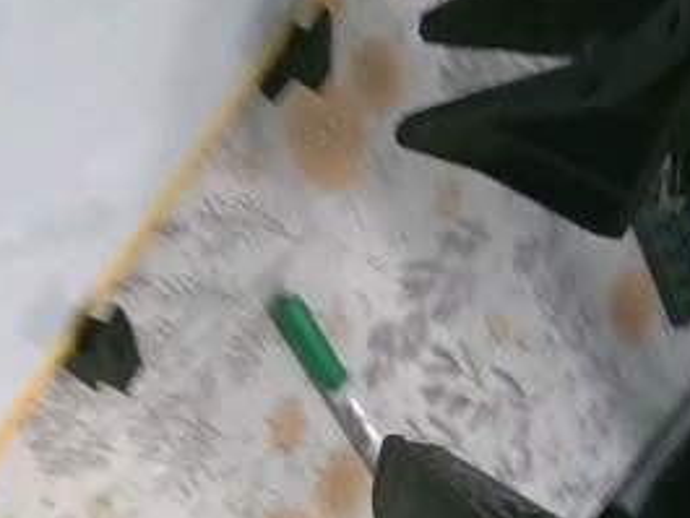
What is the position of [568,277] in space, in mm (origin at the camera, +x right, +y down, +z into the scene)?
(105, 10, 573)

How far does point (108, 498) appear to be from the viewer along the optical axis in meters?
0.374

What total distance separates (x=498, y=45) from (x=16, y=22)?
22.6 cm

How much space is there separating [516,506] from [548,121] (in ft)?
0.816

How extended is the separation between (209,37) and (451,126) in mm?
85

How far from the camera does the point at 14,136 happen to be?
9.54 inches

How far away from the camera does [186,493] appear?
1.305 feet

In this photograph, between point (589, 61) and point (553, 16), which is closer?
point (589, 61)

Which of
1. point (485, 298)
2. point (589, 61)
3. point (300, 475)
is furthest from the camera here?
point (485, 298)

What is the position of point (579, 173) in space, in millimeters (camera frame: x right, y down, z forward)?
(70, -26, 367)

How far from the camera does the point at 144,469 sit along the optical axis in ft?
1.268

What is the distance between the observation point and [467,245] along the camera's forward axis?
1.716ft

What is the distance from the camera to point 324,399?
451mm

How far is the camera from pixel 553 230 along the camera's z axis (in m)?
0.567

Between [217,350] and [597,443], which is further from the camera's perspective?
[597,443]

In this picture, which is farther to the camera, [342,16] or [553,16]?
[342,16]

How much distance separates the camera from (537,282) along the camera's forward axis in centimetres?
55.5

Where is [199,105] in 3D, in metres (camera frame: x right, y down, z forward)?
(-0.047, -0.049, 0.360)

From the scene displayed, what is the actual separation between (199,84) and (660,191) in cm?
14.8

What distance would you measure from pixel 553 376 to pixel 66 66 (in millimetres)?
357

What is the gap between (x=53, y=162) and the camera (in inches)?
10.62

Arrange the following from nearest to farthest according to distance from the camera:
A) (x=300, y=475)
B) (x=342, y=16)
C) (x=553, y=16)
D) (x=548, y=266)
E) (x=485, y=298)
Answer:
1. (x=553, y=16)
2. (x=300, y=475)
3. (x=342, y=16)
4. (x=485, y=298)
5. (x=548, y=266)

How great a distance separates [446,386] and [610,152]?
0.176 m
